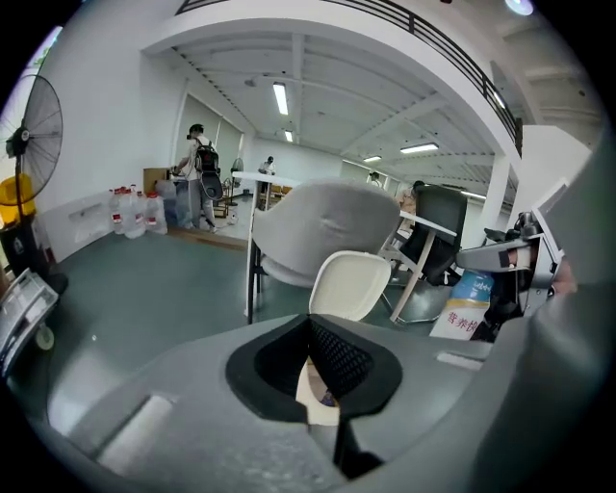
the surface at [199, 234] to the surface at [367, 196] straight line - 2180 mm
the surface at [192, 266] camera distance - 1024 mm
camera proximity the surface at [342, 180] vs the surface at [265, 135] - the surface at [342, 180]
measured depth of the surface at [199, 234] - 1734 mm
closest to lens, the surface at [367, 196] or the surface at [373, 139] - the surface at [367, 196]
point-to-point distance the surface at [265, 135]–the surface at [400, 318] - 6350 mm
